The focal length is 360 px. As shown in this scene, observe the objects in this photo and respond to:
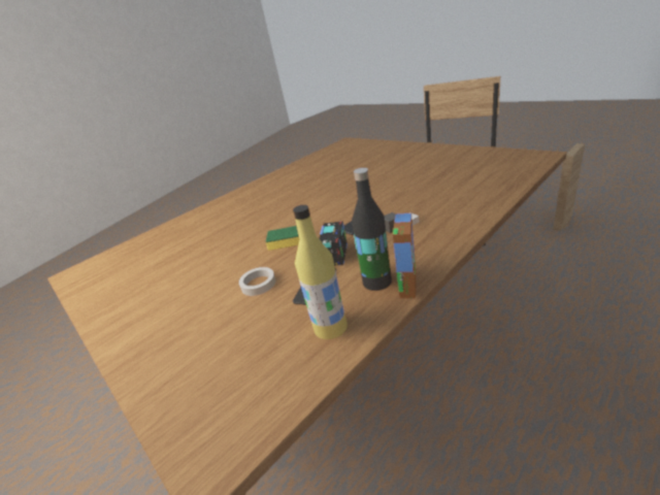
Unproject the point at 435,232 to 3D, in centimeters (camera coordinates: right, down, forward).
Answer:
(31.6, -4.5, 106.9)

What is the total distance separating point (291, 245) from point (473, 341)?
3.036ft

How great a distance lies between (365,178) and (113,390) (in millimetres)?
707

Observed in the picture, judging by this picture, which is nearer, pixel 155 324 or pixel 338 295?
pixel 338 295

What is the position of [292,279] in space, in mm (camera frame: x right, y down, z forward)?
(-105, 91, 999)

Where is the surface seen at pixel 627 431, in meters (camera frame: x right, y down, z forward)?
(0.937, 0.580, 1.128)

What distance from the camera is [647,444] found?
42.77 inches

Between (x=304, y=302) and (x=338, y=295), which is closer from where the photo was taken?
(x=338, y=295)

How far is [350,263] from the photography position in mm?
1015

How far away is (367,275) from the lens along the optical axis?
0.874 m

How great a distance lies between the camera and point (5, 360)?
2.028 metres

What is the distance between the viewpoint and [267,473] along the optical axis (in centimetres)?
122.3

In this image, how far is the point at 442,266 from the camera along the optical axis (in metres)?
0.924

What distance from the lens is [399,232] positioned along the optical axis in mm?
761

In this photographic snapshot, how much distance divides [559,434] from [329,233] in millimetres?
993

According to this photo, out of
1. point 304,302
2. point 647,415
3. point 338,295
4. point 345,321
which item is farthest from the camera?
point 647,415

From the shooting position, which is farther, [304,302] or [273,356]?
[304,302]

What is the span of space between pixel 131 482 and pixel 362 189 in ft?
4.426

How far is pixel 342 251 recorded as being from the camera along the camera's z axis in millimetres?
1017

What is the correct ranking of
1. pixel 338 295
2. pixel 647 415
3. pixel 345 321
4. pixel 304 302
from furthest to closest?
pixel 647 415 > pixel 304 302 > pixel 345 321 > pixel 338 295

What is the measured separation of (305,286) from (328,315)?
84mm

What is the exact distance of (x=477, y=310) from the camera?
1.679 meters

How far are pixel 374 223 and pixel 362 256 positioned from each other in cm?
9.5
